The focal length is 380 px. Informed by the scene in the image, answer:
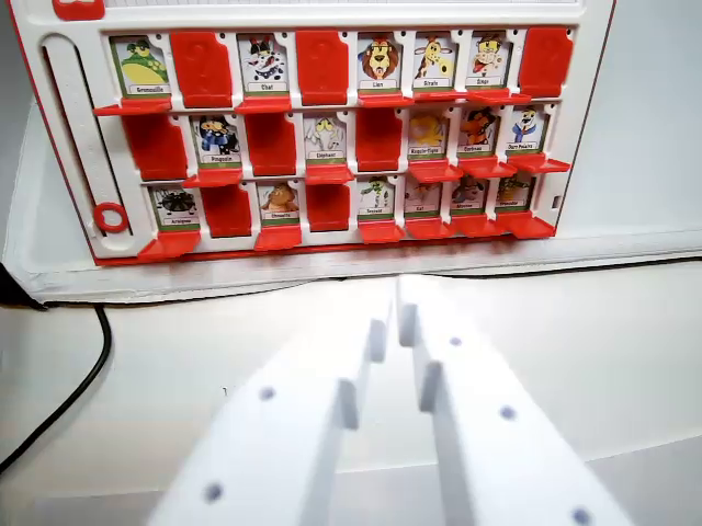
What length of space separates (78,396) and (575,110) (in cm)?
35.0

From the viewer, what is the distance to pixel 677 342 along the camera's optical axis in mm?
272

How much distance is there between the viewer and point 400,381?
249 mm

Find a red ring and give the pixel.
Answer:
(110, 216)

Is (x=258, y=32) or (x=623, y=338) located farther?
(x=623, y=338)

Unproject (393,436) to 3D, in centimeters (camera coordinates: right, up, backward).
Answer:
(2.5, -11.7, -23.6)

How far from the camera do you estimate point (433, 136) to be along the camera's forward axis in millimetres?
240

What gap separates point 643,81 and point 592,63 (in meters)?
0.098

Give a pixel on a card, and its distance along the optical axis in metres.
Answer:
(470, 194), 0.260 metres

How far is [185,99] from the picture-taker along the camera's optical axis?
0.682ft

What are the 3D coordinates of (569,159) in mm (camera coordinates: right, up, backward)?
(140, 58, -247)

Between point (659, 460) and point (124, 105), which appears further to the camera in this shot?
point (659, 460)

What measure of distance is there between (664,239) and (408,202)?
20.4 cm

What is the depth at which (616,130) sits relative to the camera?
27.8 cm

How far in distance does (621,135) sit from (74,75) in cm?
35.0

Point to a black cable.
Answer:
[106,343]

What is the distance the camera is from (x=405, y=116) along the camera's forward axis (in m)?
0.227

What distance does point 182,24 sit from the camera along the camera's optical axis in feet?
0.630

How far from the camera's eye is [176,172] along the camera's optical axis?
0.739ft

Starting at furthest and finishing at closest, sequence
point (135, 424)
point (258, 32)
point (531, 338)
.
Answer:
1. point (531, 338)
2. point (135, 424)
3. point (258, 32)
